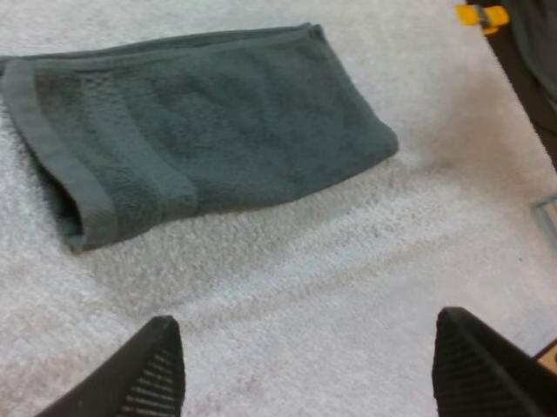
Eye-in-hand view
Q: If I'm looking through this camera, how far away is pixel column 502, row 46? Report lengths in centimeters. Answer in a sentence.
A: The estimated depth of pixel column 502, row 46 from the camera is 70.1 cm.
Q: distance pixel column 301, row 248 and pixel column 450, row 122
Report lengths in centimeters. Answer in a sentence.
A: Measured in 3D, the distance from pixel column 301, row 248 to pixel column 450, row 122 is 25.3 cm.
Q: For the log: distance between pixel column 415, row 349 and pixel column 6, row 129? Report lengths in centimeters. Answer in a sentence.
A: From pixel column 415, row 349 to pixel column 6, row 129 it is 32.0 cm.
